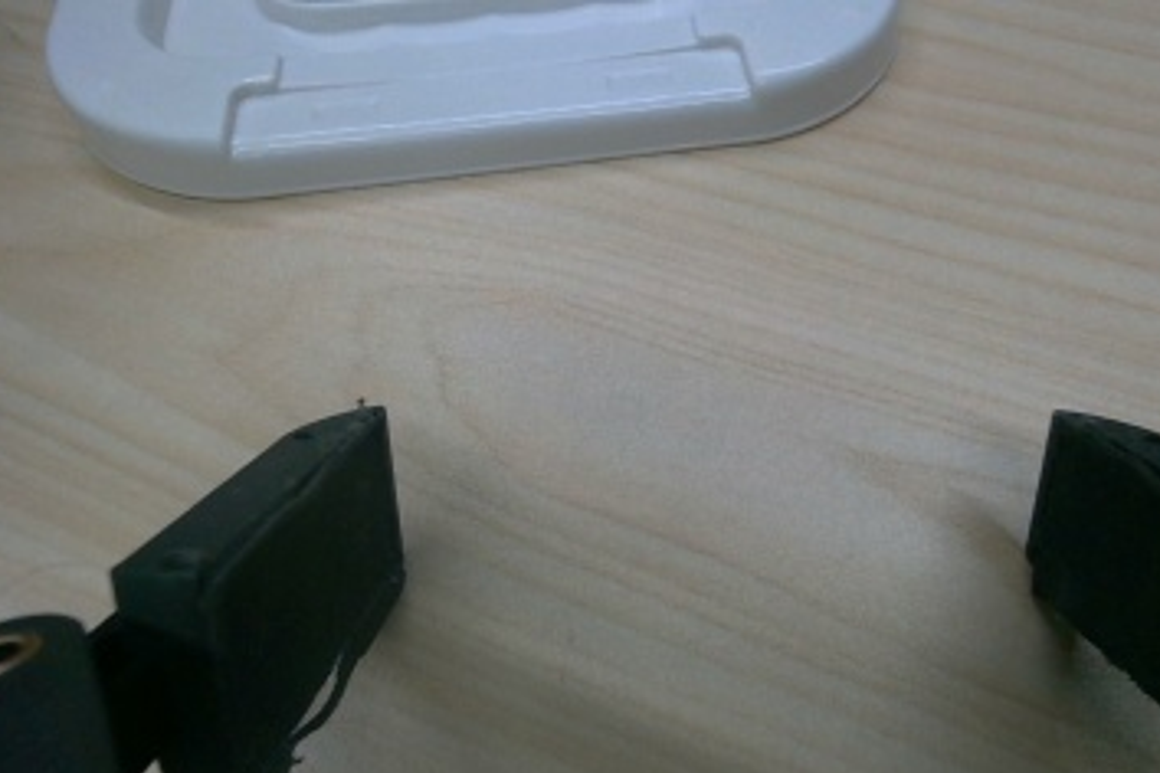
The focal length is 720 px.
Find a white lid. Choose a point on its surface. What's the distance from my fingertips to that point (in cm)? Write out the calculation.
Where the fingertips would meet: pixel (704, 434), depth ~ 11.2 cm
White lid: pixel (447, 99), depth ~ 12.9 cm
Forward = object depth - fingertip depth = 12.9 - 11.2 = 1.7 cm
Right of the fingertips ~ -4.5 cm
Down from the fingertips ~ -6.0 cm
Distance = sqrt(forward**2 + right**2 + down**2) = sqrt(1.7**2 + (-4.5)**2 + (-6.0)**2) = 7.7 cm
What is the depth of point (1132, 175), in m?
0.132
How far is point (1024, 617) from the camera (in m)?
0.095
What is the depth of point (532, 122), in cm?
12.6
